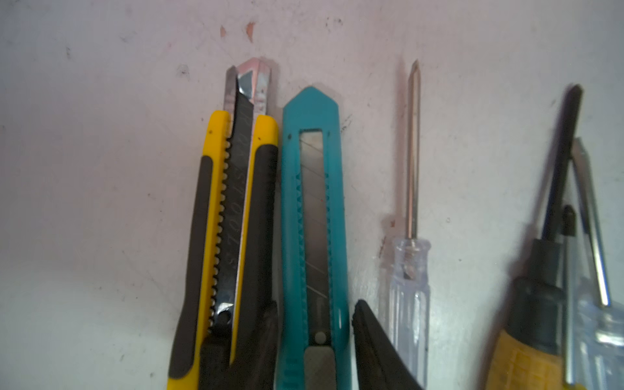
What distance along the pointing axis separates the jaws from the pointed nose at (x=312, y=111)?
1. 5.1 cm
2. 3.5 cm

2. 3.5 cm

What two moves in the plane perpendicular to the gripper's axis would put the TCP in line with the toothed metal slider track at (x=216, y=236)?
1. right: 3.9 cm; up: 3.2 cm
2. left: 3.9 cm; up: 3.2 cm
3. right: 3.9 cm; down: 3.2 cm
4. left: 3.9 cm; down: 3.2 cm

2. left: 3.9 cm; up: 3.2 cm

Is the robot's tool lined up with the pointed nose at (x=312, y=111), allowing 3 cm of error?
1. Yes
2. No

2. No

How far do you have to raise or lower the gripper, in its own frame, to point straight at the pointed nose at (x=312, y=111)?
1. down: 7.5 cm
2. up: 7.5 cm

2. up: 7.5 cm

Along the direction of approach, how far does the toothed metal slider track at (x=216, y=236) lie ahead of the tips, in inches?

0.5 in.

